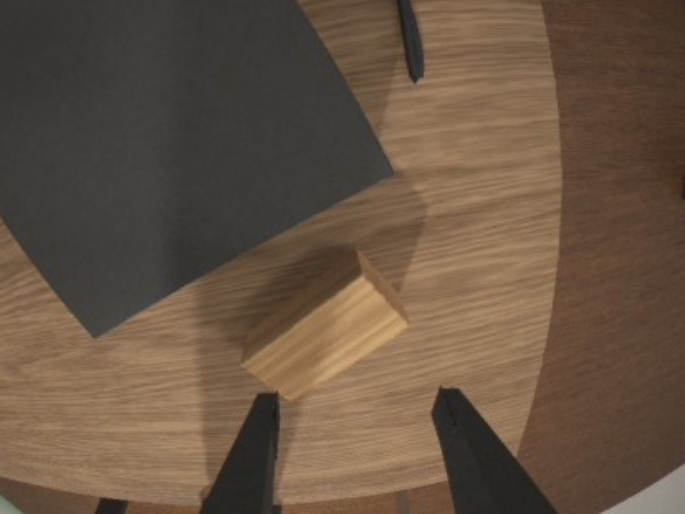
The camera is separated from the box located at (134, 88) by 10.4 cm.
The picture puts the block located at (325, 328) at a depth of 17.0 cm.
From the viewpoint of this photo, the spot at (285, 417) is 24.0 cm away.
